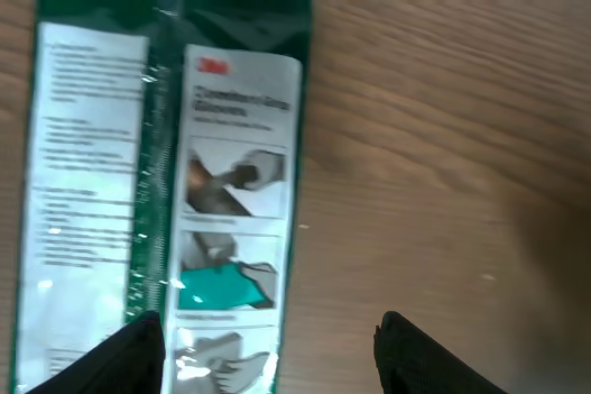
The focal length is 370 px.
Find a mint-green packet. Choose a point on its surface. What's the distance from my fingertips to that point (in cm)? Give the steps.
Where the fingertips would meet: at (266, 331), depth ≈ 9.5 cm
Mint-green packet: at (168, 85), depth ≈ 18.0 cm
Forward = object depth - fingertip depth = 18.0 - 9.5 = 8.5 cm
Right of the fingertips ≈ -4.9 cm
Down from the fingertips ≈ -9.1 cm
Total distance = √(forward² + right² + down²) = √(8.5² + (-4.9)² + (-9.1)²) = 13.4 cm
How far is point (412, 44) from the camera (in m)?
0.225
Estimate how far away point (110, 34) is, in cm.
17.7
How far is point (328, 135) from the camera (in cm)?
21.5
